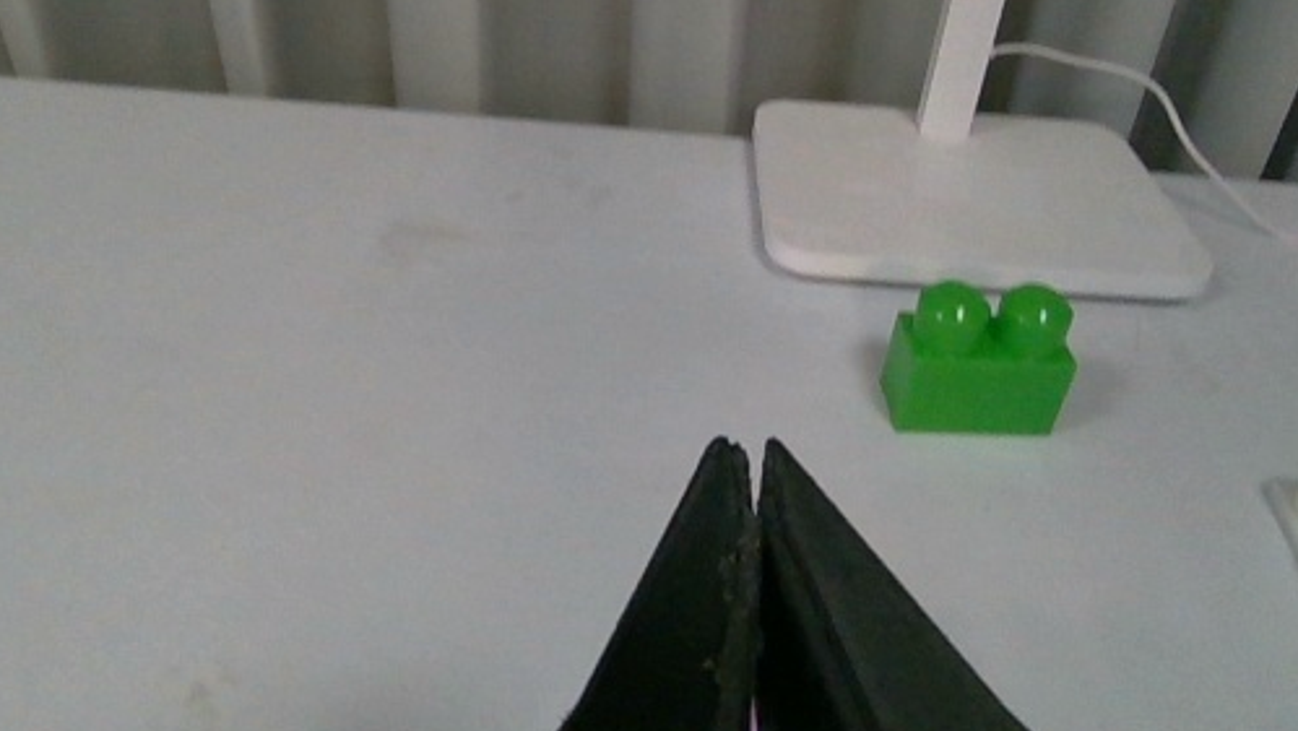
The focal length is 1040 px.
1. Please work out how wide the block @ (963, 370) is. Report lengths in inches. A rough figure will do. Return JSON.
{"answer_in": 3}
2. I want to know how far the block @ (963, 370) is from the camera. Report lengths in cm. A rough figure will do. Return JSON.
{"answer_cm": 39}
